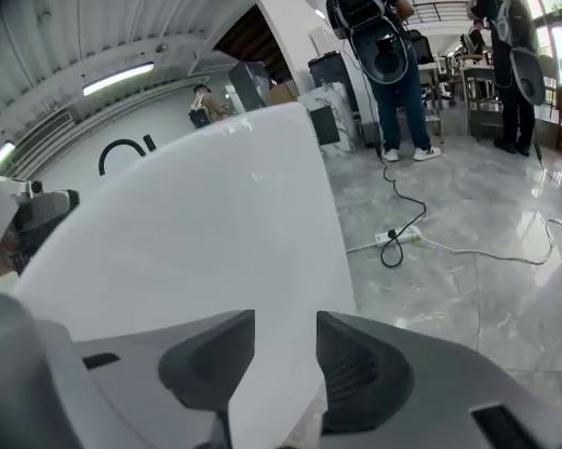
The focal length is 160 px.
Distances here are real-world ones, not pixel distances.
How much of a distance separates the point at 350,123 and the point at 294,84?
1.133 m

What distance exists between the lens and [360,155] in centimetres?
160.3

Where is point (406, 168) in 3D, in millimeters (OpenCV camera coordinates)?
(953, -432, 1031)

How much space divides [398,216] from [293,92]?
238.2 cm

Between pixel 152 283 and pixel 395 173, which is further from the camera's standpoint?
pixel 395 173

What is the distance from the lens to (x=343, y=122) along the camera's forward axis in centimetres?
156.6

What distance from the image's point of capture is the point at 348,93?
1.823 meters

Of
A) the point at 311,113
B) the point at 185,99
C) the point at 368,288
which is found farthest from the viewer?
the point at 185,99

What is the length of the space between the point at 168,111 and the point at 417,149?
453.9cm

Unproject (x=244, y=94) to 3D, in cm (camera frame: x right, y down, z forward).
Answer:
(-68.9, -246.2, 261.3)

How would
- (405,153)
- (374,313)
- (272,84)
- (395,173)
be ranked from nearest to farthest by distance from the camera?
(374,313) → (395,173) → (405,153) → (272,84)

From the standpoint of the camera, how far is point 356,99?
185.9 cm

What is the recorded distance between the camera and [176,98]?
115.90 inches

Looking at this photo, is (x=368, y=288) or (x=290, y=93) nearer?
(x=368, y=288)

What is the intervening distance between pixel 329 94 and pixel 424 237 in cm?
168.4

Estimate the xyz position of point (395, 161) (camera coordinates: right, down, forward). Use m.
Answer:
(0.985, -0.557, 1.203)

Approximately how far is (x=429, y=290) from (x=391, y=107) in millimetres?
1389

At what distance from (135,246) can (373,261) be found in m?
0.693

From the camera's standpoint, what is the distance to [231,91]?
12.525 ft

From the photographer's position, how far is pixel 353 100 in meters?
1.845

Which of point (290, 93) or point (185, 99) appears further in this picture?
point (185, 99)

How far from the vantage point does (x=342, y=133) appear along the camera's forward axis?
164.6cm

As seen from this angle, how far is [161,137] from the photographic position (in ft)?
9.534
